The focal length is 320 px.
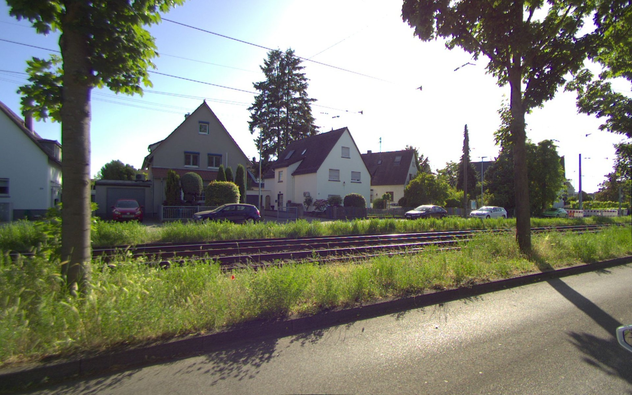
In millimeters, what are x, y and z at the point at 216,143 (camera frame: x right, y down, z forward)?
(-9246, -4922, 29269)

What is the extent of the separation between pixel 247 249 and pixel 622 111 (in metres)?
17.2

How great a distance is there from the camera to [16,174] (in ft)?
73.7

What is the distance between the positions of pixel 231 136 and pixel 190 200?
26.9 feet

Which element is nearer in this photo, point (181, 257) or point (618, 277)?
point (618, 277)

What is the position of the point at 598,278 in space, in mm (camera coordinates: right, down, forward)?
(5767, 1553, 6660)

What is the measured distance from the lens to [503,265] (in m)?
6.61

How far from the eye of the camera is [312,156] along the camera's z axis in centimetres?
3701

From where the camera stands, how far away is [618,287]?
5937 millimetres

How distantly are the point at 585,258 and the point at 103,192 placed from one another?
27938mm

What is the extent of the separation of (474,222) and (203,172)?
844 inches

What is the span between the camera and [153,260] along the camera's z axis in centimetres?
864

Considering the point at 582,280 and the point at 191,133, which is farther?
the point at 191,133

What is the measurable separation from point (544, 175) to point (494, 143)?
149 feet

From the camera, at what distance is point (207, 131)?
2888cm

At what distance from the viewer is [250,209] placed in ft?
68.6

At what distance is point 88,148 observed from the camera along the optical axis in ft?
13.1

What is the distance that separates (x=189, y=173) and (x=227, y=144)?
22.8 ft

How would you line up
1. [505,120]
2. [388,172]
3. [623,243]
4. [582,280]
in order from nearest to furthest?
[582,280] → [505,120] → [623,243] → [388,172]

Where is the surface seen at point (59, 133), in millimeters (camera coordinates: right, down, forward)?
(-3034, -748, 3792)

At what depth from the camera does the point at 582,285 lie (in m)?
6.08

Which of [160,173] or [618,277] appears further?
[160,173]

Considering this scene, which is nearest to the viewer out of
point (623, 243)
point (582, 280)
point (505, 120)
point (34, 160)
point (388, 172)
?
point (582, 280)
